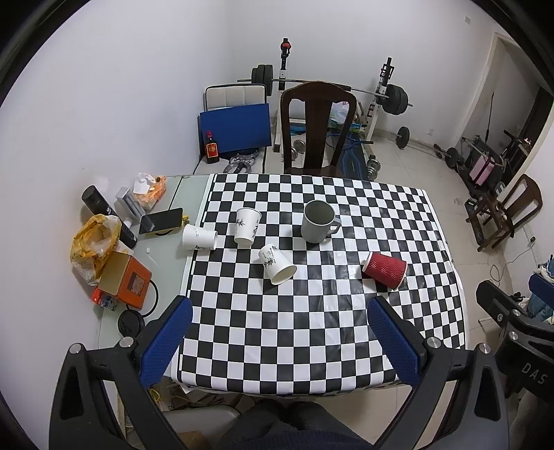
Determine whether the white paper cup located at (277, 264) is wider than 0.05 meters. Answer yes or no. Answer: Yes
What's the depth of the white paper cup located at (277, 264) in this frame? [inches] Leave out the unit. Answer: 20.3
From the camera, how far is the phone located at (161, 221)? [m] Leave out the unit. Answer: 0.631
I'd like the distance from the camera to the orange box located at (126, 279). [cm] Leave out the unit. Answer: 43.2
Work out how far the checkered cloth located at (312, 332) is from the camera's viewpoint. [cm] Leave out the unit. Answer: 48.7
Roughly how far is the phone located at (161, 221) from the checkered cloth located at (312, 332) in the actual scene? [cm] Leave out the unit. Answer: 57.3
